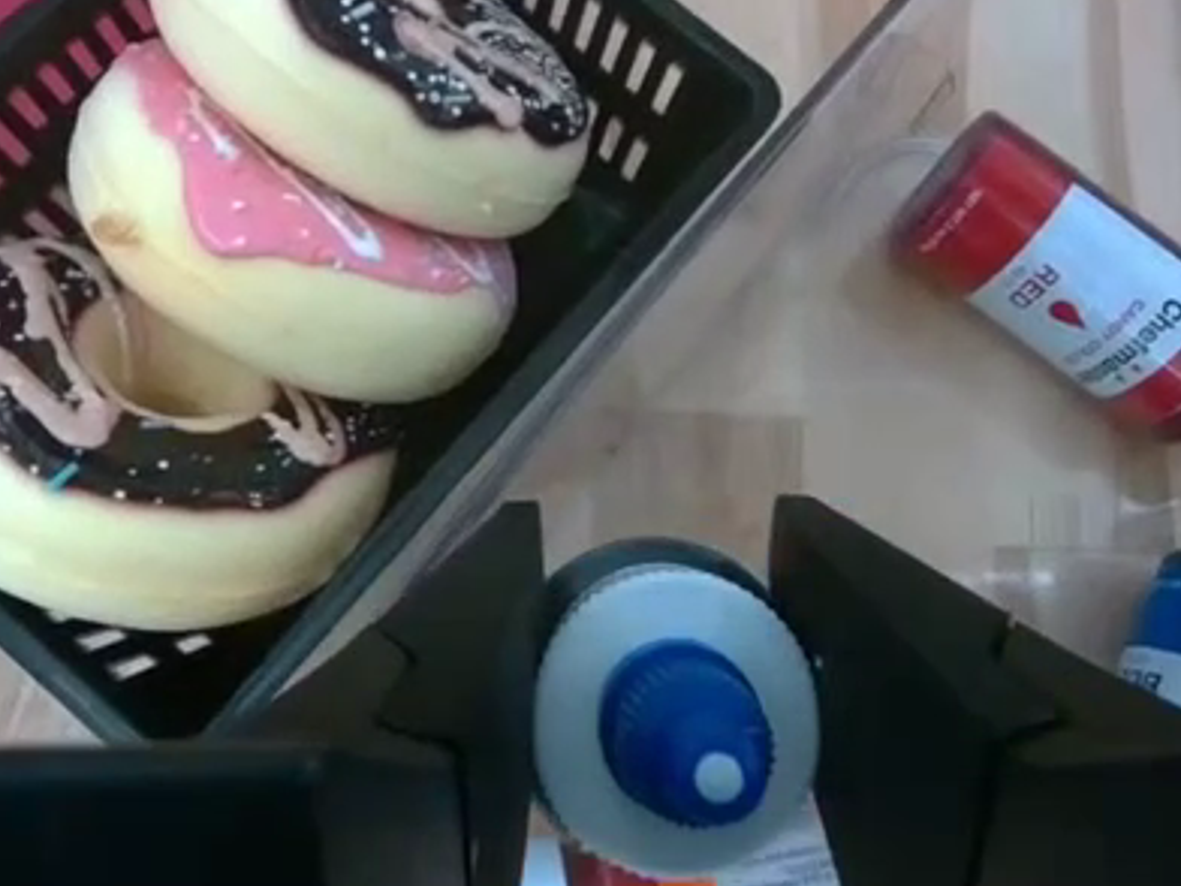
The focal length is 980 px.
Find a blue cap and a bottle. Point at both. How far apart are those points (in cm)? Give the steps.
Blue cap: at (682, 721), depth: about 7.7 cm
Bottle: at (1025, 242), depth: about 20.4 cm
Difference across the image: about 10.2 cm
Depth difference = 20.4 - 7.7 = 12.7 cm
Straight-line distance = sqrt(difference across the image^2 + depth difference^2) = sqrt(10.2^2 + 12.7^2) = 16.3 cm
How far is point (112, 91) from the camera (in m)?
0.159
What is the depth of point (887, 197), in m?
0.244
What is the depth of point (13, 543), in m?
0.143
